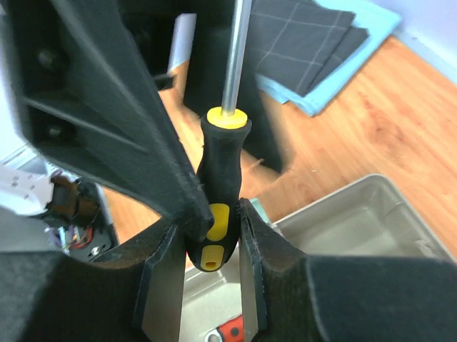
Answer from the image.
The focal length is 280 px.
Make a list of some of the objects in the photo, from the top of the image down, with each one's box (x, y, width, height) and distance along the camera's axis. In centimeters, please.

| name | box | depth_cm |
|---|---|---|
| light blue cloth | [258, 0, 143, 117] | 55.3 |
| dark gray checkered cloth | [248, 0, 120, 96] | 56.1 |
| gray plastic bin | [180, 175, 273, 167] | 45.4 |

